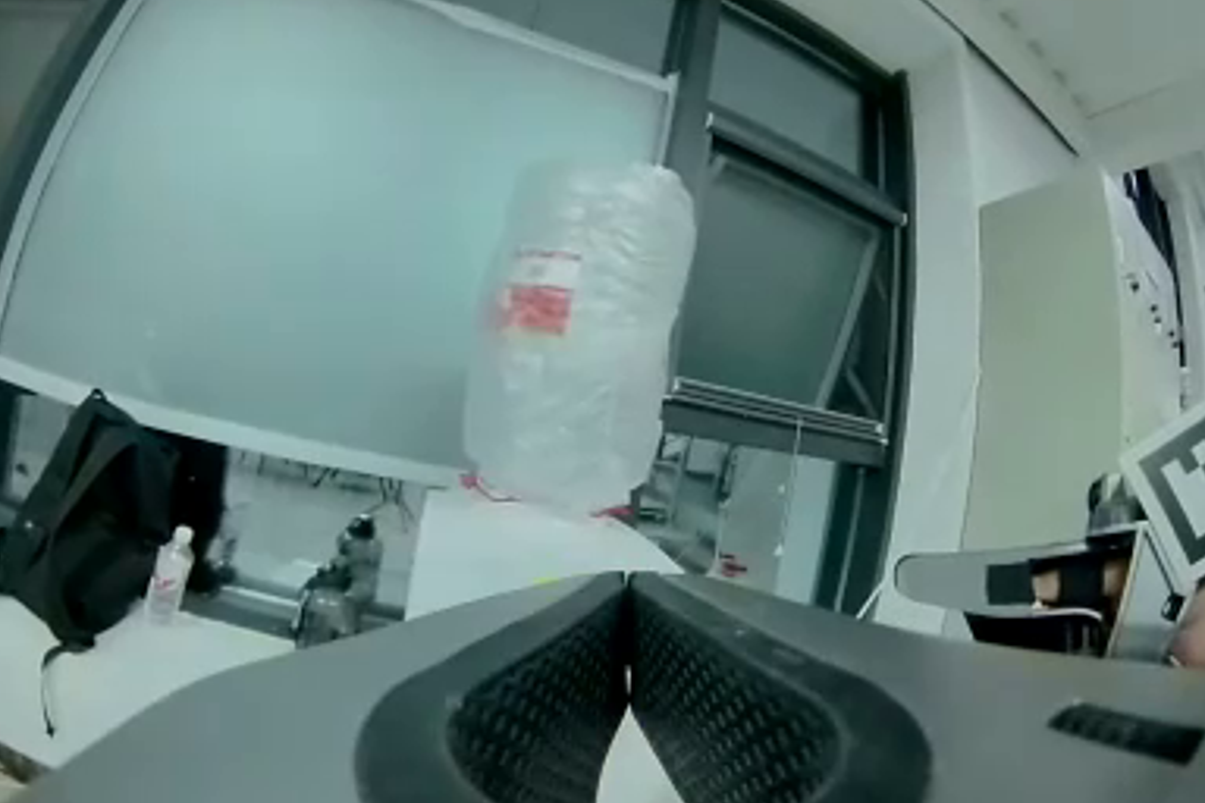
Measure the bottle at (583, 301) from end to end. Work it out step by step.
Real size: about 45.3 cm
Endpoints: (544, 507), (609, 165)
Size in pixels = sqrt((609 - 544)^2 + (507 - 165)^2) = 348 px
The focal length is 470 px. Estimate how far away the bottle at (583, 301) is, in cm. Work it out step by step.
Distance = focal length * real size / size in pixels = 470 * 45.3 / 348 = 61.2 cm
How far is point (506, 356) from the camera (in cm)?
57.4
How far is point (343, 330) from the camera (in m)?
1.061
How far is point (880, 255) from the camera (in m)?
1.744
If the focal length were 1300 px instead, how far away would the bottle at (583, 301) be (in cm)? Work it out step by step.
Distance = focal length * real size / size in pixels = 1300 * 45.3 / 348 = 169.2 cm
